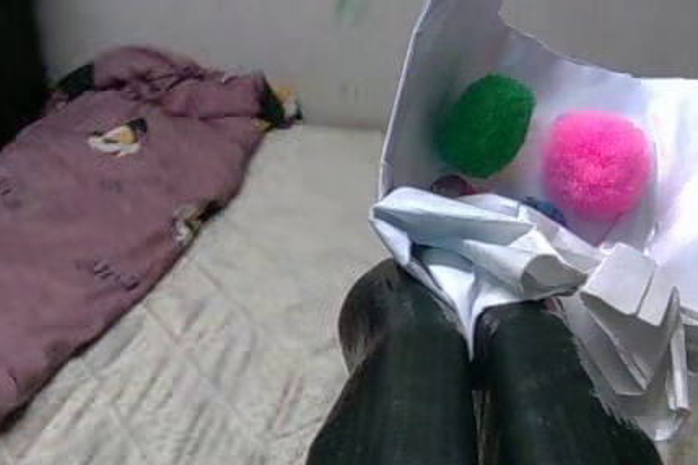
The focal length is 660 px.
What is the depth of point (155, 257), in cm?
89.1
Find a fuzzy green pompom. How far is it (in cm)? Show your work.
Position in the image: (487, 126)
Edge pixels: (460, 172), (508, 76)
Span in pixels = √((508 − 460)² + (172 − 76)²) = 107 px
True span ≈ 2.2 cm
Depth = focal length × true span / span in pixels = 660 × 2.2 / 107 = 13.6 cm
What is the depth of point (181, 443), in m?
0.63
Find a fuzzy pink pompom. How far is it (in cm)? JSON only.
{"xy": [597, 165], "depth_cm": 13.4}
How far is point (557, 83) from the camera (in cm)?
14.2
